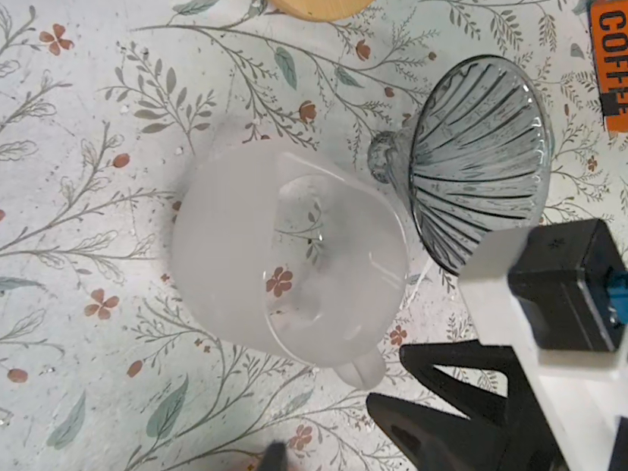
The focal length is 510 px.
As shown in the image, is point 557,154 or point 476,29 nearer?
point 476,29

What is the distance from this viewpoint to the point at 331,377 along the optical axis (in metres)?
0.336

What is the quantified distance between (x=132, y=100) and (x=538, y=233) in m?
0.189

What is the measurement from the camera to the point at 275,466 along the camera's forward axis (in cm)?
9.2

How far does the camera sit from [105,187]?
0.247 meters

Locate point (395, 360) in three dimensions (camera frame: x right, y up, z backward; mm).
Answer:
(58, -79, -362)

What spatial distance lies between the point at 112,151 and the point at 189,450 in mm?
155

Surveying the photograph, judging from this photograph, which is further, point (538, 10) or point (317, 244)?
point (538, 10)

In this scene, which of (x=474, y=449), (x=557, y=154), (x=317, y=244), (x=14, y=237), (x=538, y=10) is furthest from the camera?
(x=557, y=154)

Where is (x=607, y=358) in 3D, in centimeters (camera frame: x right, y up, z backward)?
(9.4, -3.6, -16.1)

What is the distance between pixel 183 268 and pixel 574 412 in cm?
17.5

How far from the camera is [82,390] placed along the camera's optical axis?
0.853 ft

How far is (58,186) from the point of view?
23.8 cm

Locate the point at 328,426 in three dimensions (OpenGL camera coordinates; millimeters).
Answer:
(11, -112, -341)

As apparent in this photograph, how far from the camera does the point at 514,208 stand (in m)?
0.291

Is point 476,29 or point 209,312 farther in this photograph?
point 476,29

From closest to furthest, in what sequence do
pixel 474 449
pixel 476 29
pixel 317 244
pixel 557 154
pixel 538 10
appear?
1. pixel 474 449
2. pixel 317 244
3. pixel 476 29
4. pixel 538 10
5. pixel 557 154

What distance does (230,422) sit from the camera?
0.304m

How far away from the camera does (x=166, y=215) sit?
26.5cm

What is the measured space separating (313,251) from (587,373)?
17.7 centimetres

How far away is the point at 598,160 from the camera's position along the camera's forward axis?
45.6 cm

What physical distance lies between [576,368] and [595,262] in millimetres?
34

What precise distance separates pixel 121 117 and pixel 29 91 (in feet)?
0.124
